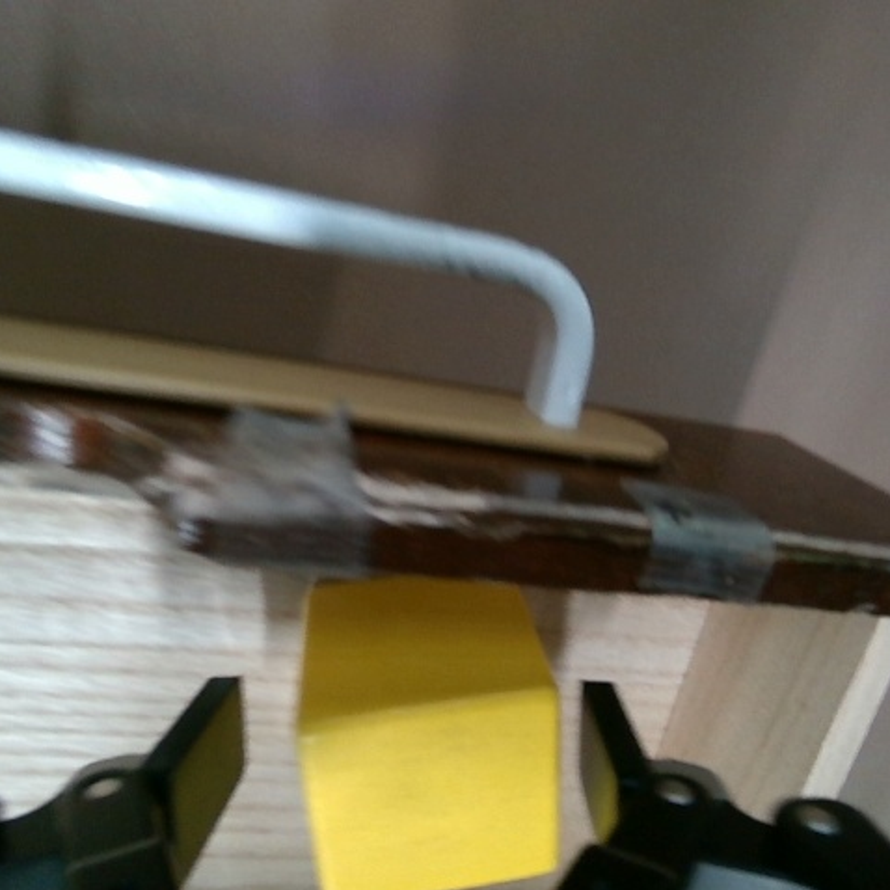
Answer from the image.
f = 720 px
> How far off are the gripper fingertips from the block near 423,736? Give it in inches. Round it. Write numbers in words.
one inch
